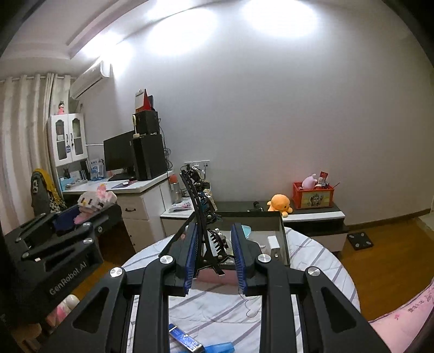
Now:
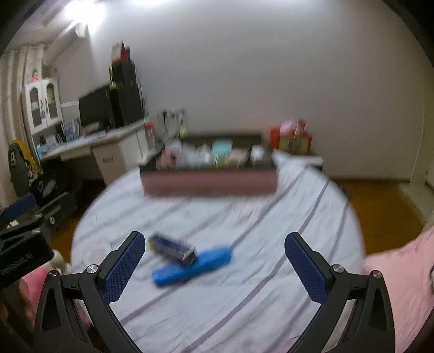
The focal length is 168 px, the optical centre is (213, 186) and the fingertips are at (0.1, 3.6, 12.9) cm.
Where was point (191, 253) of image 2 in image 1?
[200, 348]
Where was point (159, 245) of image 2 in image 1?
[173, 335]
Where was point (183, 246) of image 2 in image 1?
[193, 342]
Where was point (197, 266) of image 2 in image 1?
out of view
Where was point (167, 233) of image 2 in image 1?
[182, 323]
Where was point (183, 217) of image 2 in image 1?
[196, 309]
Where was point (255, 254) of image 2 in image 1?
[255, 350]
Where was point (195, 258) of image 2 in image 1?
[203, 351]
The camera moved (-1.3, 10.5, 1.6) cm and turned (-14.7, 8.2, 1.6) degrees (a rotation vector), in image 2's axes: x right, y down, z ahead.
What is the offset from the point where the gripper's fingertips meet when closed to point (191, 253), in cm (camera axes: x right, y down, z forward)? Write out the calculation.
Match in image 1: (200, 348)
Lens distortion: too large to triangulate
Estimated depth ≈ 18.0 cm
Right of the camera ≈ -2.5 cm
Down from the camera ≈ 7.7 cm
From the fingertips = (right, down, depth) − fingertips = (-2.5, 7.7, 18.0) − (0.1, 3.6, 12.9) = (-2.6, 4.1, 5.1) cm
Is that point where the fingertips would close? no
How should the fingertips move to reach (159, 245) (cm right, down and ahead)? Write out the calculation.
Match in image 1: (173, 335)
Lens distortion: too large to triangulate
Estimated depth ≈ 20.1 cm
Right of the camera ≈ -7.1 cm
Down from the camera ≈ 7.7 cm
From the fingertips = (right, down, depth) − fingertips = (-7.1, 7.7, 20.1) − (0.1, 3.6, 12.9) = (-7.2, 4.1, 7.2) cm
Is that point where the fingertips would close? no
